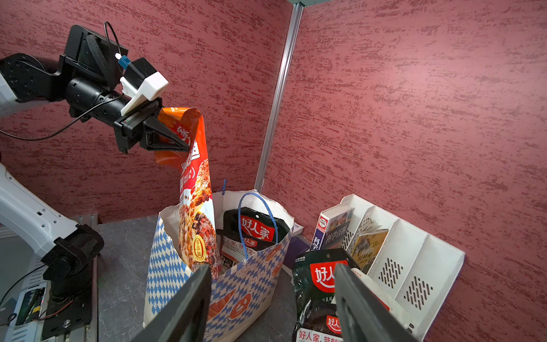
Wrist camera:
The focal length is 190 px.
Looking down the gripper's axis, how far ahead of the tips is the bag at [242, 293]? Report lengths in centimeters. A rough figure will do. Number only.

16

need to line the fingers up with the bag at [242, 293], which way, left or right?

left

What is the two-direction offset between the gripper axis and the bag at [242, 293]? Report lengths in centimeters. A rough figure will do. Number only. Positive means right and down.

[-5, 26]

